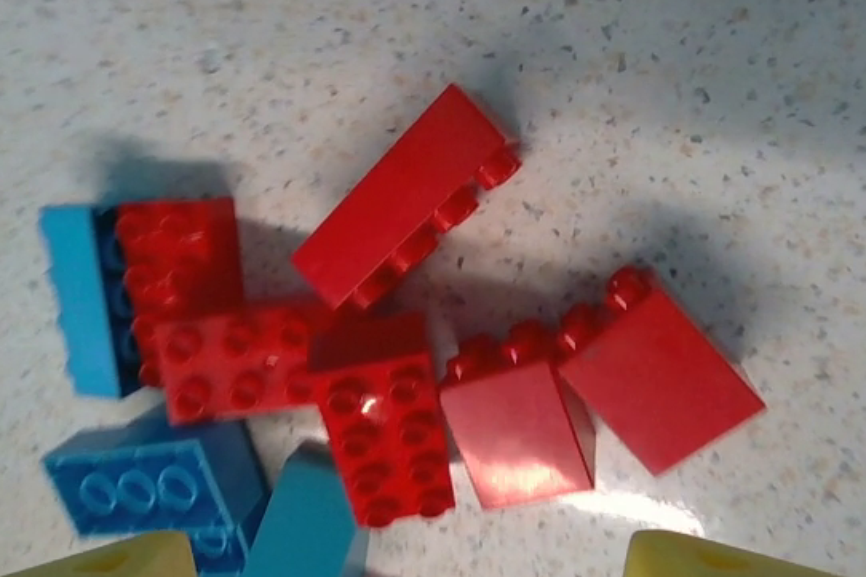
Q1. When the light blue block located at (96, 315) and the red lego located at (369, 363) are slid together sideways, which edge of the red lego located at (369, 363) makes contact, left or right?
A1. left

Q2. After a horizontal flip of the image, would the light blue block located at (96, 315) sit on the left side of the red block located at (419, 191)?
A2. no

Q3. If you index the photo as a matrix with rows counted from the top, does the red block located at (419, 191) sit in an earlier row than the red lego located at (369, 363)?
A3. yes

